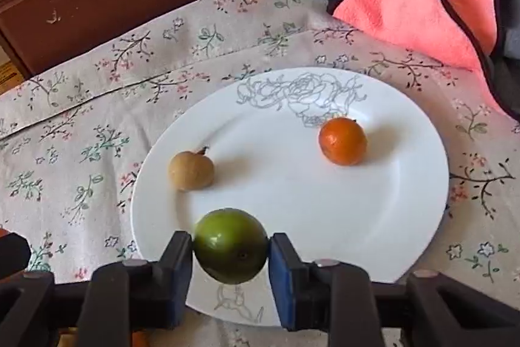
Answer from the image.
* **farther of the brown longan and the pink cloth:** the pink cloth
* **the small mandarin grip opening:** 3.0cm
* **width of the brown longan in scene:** 3.1cm
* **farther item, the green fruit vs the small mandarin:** the small mandarin
